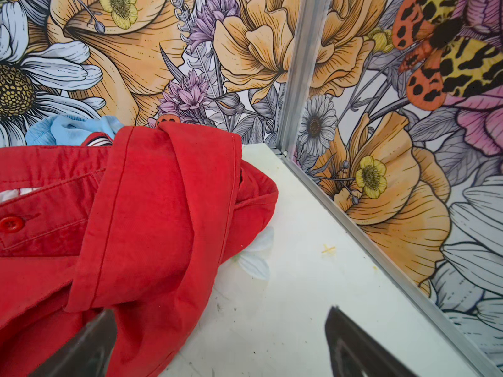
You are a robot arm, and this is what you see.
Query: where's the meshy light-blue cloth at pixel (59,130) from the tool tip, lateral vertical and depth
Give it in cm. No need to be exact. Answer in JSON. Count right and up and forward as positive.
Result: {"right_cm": -24, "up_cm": 3, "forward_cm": 27}
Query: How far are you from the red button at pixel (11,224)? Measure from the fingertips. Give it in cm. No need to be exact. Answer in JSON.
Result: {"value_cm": 20}
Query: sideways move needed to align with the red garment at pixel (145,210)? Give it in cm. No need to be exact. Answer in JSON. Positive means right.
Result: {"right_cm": -6}
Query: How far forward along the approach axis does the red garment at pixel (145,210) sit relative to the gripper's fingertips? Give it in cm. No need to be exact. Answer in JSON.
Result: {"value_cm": 10}
